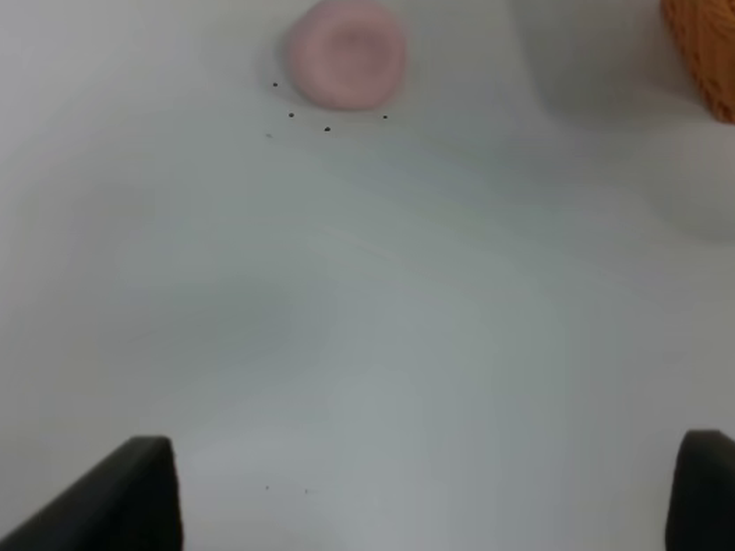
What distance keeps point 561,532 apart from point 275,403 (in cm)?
13.9

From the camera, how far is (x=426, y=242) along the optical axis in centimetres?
44.4

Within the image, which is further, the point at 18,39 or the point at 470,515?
the point at 18,39

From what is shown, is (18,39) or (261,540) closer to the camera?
(261,540)

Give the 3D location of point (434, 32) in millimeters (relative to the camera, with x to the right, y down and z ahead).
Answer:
(42, -150, 527)

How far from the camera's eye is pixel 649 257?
17.20 inches

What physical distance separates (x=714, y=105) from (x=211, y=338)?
31.2cm

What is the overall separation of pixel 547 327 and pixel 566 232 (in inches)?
2.34

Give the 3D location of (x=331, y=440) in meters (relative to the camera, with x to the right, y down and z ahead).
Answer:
(-0.016, 0.075, 0.385)

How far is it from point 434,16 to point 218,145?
6.48 inches

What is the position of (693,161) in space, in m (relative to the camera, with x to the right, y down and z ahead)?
(0.182, -0.064, 0.471)

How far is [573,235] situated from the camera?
1.459ft

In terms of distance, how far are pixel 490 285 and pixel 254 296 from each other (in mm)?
119

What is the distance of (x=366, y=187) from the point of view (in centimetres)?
46.4

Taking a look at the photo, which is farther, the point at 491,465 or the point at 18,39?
the point at 18,39

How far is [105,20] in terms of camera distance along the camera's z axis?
534 mm

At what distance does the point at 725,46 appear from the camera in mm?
429

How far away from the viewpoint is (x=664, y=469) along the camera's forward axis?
37.6cm

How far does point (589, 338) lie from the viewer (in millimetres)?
412

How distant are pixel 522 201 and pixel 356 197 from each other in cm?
9.0

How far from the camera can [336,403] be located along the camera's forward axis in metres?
0.40
